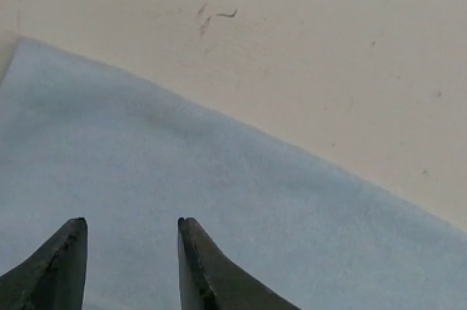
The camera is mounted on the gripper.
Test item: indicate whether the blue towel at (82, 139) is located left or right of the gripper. Left, no doubt.
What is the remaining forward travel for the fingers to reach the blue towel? 13.0 cm forward.
